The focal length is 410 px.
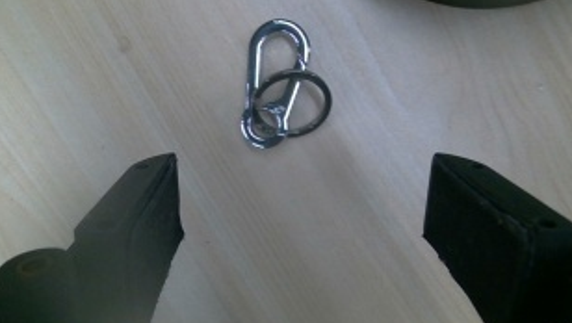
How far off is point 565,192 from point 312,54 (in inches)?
4.50

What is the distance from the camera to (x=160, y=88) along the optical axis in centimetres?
15.6

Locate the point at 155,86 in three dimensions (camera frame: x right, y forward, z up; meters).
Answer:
(-0.052, 0.156, 0.030)

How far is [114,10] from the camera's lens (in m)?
0.153

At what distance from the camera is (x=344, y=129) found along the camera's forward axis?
16.0 centimetres

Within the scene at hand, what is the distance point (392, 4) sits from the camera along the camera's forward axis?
154 mm

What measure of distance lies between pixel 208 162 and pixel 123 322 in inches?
3.78

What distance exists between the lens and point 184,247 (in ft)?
0.539

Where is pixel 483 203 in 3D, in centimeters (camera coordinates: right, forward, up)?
(3.8, 8.0, -0.8)

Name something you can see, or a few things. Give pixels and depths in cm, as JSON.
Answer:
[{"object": "tabletop", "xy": [13, 52], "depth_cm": 15.4}]

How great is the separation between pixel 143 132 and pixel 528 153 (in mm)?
152

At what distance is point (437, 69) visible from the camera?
158 millimetres

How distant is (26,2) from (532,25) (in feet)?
0.641

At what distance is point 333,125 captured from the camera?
0.523ft

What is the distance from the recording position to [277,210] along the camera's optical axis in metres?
0.163
